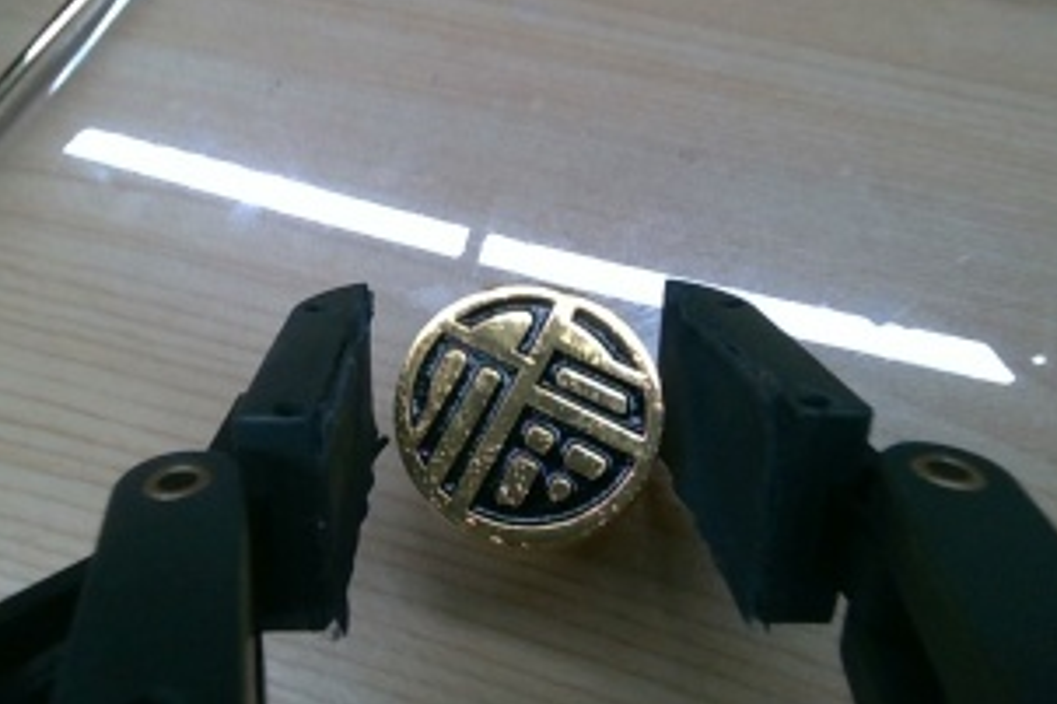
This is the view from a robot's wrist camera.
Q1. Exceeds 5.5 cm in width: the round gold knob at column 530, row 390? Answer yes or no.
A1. no

